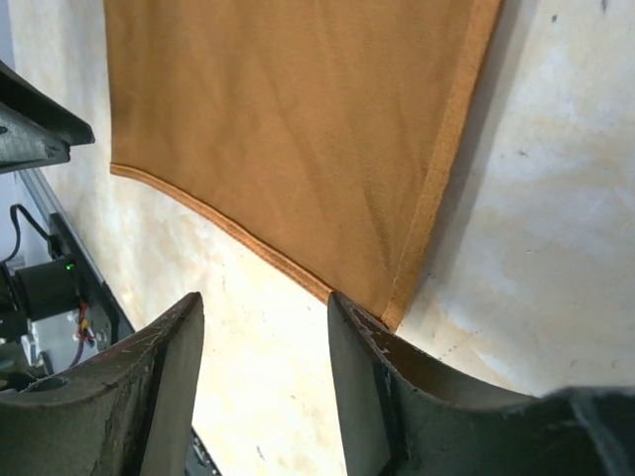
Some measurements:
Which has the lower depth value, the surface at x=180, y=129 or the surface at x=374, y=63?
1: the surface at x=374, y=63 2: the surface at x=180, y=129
1

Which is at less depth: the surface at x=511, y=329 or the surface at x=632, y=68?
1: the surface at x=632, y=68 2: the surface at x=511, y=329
1

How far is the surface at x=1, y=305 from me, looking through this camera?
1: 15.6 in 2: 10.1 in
1

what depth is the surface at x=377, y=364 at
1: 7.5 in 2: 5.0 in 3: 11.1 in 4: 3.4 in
4

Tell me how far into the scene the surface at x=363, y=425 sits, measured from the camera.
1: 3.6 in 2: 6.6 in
1

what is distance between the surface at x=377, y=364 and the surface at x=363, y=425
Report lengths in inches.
0.6 in

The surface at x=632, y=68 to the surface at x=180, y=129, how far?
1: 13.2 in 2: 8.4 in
2

